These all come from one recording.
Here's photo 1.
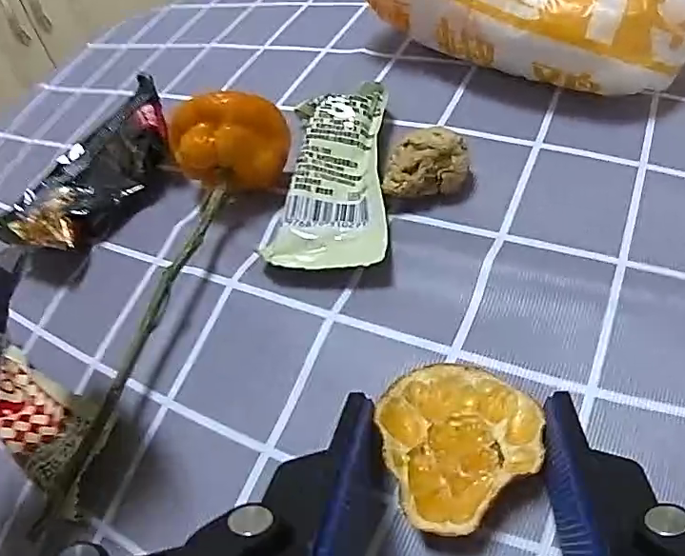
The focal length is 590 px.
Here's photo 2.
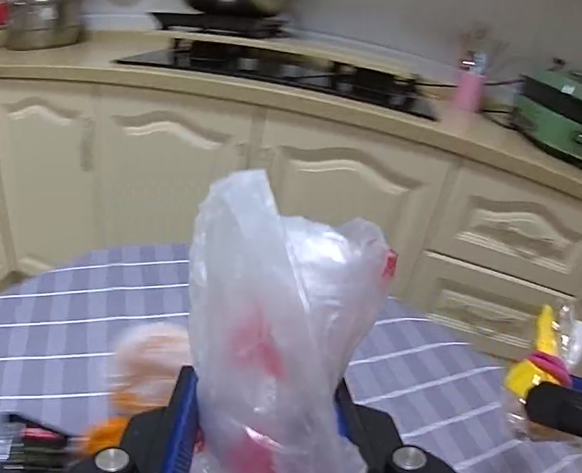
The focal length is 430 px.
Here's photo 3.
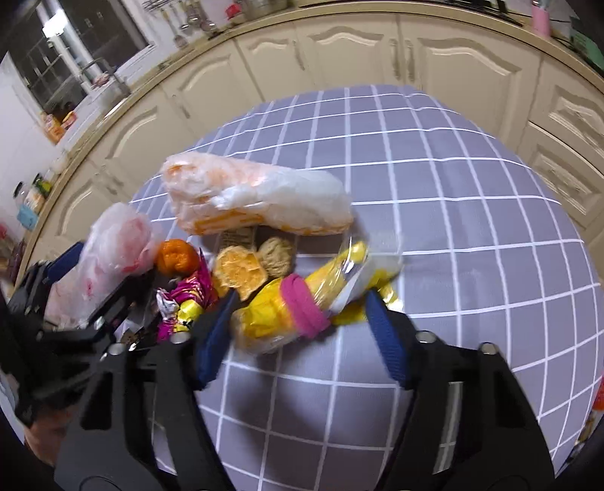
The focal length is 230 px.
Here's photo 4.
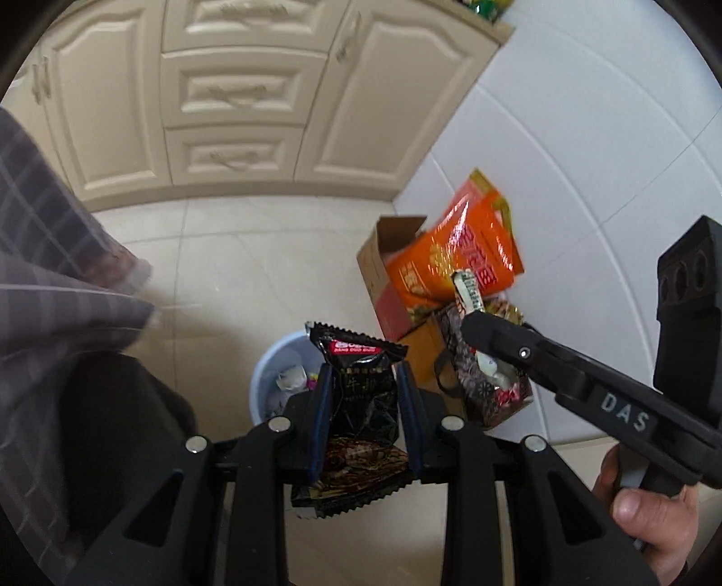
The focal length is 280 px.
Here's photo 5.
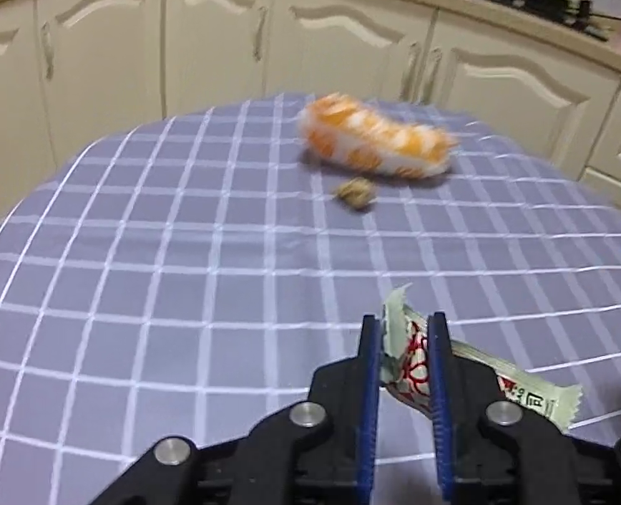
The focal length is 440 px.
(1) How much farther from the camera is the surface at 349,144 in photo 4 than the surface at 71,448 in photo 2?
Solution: 0.534 meters
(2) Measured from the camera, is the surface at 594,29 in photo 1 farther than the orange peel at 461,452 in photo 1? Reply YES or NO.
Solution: YES
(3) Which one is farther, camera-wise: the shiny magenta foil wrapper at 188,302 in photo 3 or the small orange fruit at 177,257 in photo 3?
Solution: the small orange fruit
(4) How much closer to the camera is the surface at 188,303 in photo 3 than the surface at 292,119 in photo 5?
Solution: 0.292 meters
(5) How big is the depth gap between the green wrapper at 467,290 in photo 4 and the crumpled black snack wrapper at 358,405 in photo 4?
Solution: ~0.040 meters
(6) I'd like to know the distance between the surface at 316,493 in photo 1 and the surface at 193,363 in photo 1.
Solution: ~0.076 meters
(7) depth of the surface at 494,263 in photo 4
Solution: ~0.599 meters
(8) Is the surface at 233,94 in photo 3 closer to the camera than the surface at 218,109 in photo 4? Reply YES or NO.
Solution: NO
